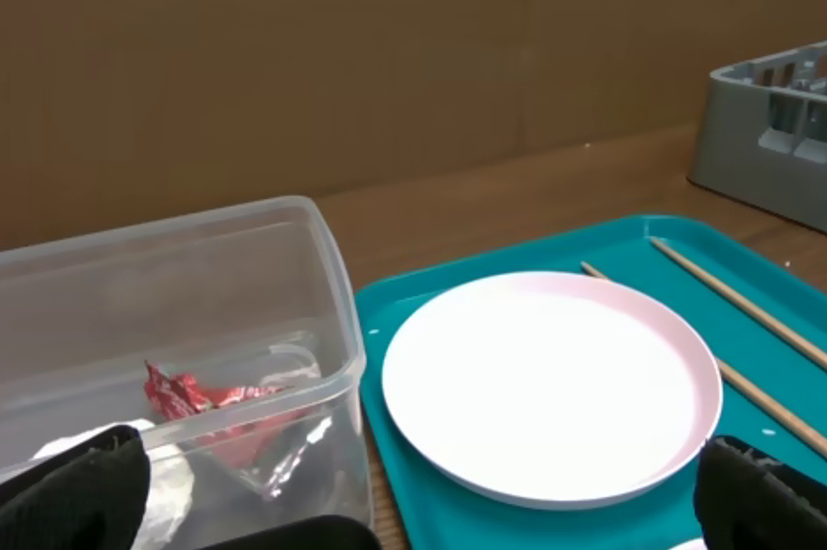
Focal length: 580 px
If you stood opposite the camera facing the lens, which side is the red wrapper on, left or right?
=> right
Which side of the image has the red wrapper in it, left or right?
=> left
